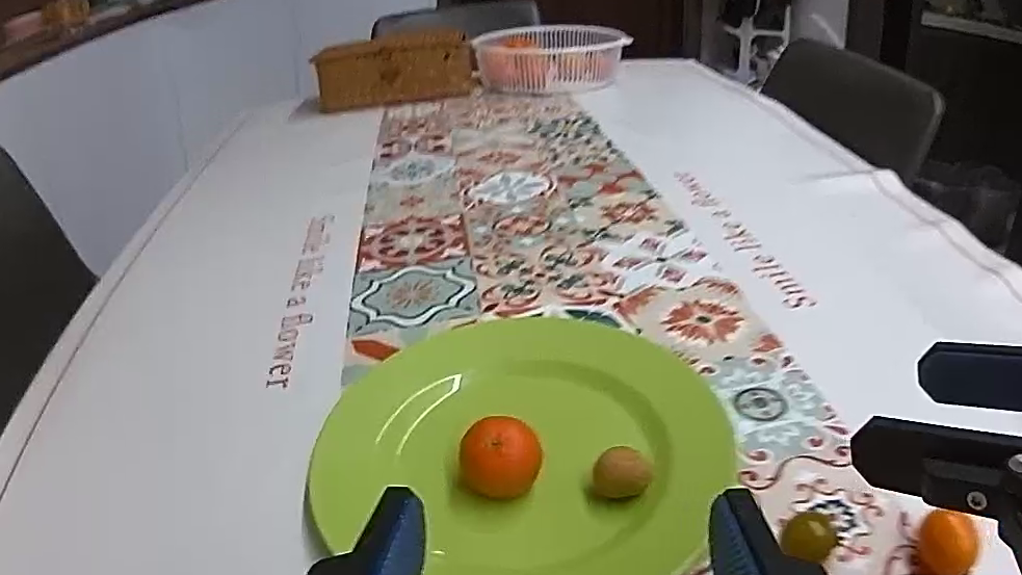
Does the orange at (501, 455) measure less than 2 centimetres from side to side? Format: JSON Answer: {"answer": false}
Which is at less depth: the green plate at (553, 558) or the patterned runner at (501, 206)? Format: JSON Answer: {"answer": "green plate"}
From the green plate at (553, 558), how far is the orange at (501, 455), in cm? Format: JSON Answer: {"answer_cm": 5.6}
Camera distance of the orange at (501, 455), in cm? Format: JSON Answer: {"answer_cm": 30.5}
